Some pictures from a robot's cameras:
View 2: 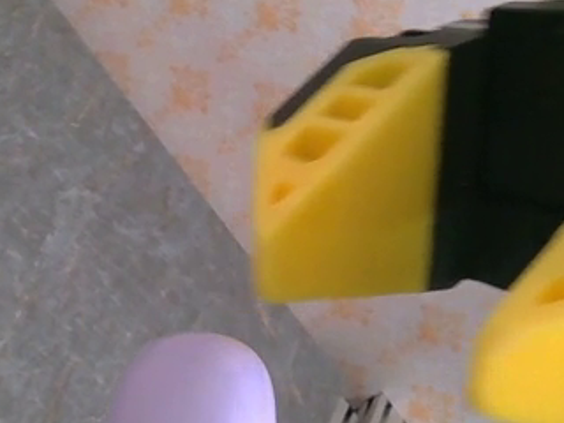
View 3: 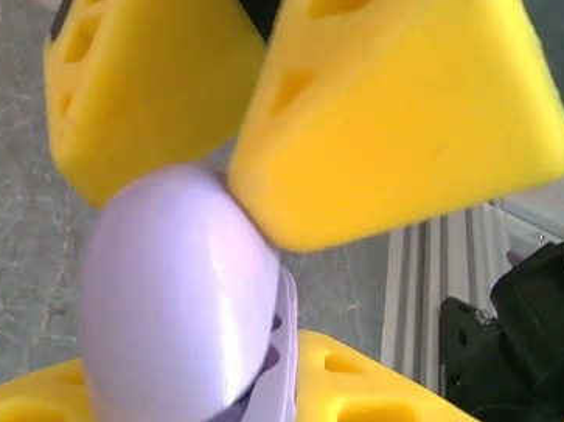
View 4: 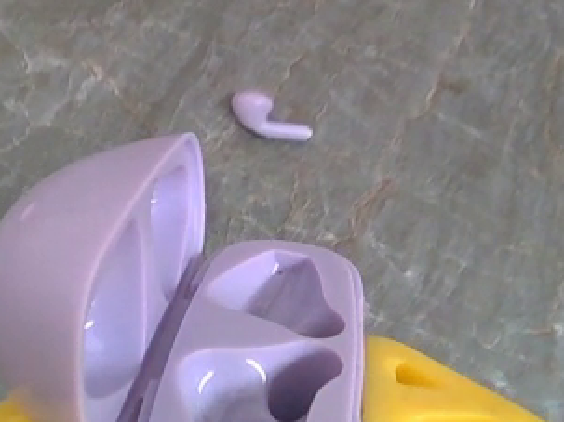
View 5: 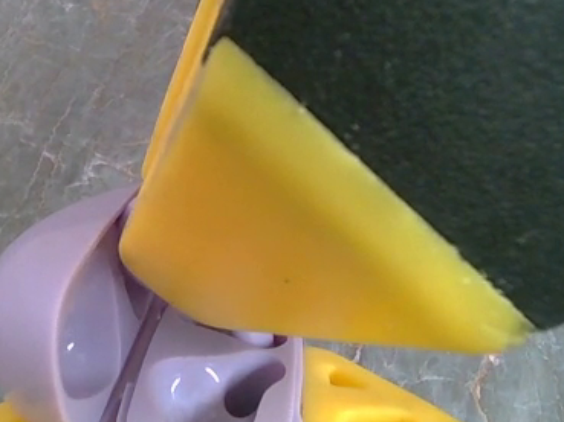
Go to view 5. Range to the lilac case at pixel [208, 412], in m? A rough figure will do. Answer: 0.07 metres
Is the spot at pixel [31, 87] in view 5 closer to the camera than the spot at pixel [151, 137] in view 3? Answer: no
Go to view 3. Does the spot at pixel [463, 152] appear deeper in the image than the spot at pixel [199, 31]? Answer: no
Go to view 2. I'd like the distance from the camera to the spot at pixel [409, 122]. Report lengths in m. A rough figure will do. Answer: 0.15 metres
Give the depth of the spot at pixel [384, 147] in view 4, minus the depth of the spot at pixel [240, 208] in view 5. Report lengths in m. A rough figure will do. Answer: 0.24 metres
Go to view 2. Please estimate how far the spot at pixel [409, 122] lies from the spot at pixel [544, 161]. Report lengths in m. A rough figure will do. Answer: 0.04 metres
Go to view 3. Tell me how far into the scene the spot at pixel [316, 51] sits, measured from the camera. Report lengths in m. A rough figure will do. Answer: 0.07 metres
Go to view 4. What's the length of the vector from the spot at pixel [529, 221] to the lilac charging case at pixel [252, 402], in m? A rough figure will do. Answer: 0.25 metres
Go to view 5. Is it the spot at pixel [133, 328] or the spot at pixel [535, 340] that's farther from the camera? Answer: the spot at pixel [535, 340]
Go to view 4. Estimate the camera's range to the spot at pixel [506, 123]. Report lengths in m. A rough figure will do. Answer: 0.32 metres
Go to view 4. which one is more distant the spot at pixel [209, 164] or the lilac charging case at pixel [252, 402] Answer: the spot at pixel [209, 164]
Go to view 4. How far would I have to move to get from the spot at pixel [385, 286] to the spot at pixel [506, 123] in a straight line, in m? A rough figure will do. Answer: 0.11 metres
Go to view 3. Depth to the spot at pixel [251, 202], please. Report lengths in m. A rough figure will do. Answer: 0.07 metres
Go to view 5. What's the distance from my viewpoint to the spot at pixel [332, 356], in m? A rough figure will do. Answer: 0.09 metres
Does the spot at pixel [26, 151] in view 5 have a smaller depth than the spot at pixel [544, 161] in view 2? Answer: no
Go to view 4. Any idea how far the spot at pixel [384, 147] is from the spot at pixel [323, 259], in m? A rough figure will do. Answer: 0.20 metres
